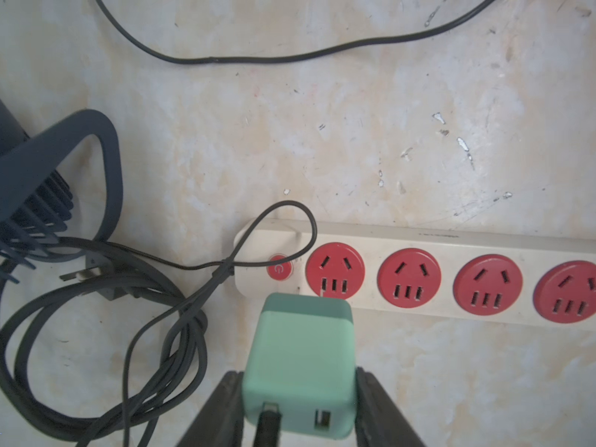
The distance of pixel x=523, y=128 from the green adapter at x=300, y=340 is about 17.4 cm.
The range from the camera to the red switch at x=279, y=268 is 15.8 cm.
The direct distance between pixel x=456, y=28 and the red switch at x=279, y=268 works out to 16.3 cm.
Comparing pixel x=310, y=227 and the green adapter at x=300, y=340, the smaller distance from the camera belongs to the green adapter at x=300, y=340.
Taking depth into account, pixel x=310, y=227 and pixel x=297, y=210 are 2.0 cm apart.
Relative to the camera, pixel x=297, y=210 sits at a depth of 17.7 cm.
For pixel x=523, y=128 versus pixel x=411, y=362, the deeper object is pixel x=411, y=362.
